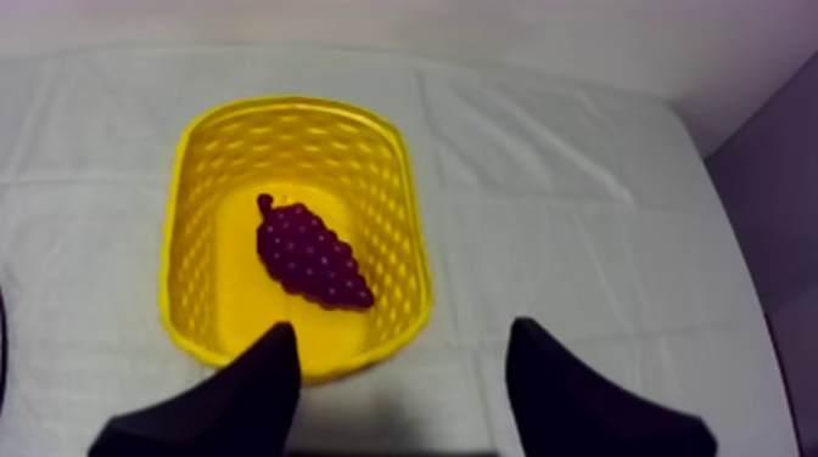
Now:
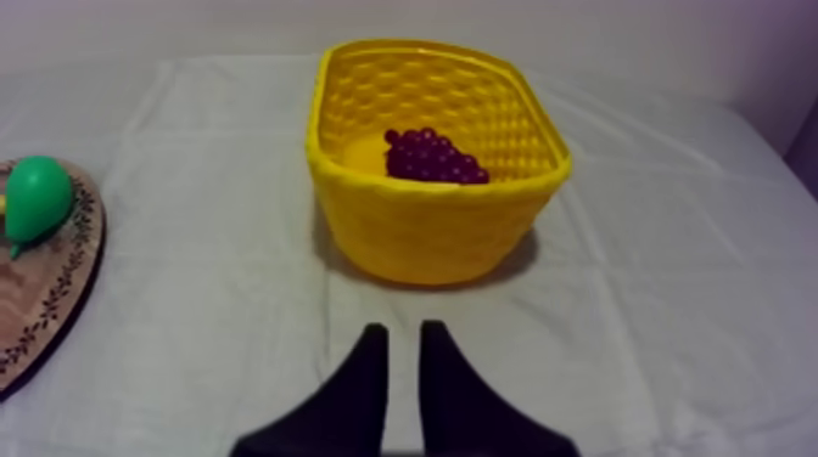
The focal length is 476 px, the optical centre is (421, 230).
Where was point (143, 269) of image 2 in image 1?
[47, 358]
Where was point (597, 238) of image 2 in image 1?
[473, 308]
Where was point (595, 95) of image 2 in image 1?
[512, 92]
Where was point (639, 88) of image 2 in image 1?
[566, 76]
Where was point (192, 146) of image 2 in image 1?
[73, 192]
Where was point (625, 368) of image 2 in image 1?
out of view
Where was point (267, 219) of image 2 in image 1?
[149, 297]
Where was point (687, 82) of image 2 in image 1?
[622, 69]
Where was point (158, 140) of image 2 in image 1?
[40, 182]
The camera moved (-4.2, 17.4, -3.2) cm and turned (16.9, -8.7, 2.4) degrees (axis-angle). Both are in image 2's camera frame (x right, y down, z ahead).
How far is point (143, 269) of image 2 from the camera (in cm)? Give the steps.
Same point in image 1: (47, 358)
Lens distortion: too large to triangulate
Estimated depth ≈ 32.0 cm
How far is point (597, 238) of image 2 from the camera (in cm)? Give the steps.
Same point in image 1: (473, 308)
Lens distortion: too large to triangulate
Estimated depth ≈ 39.6 cm
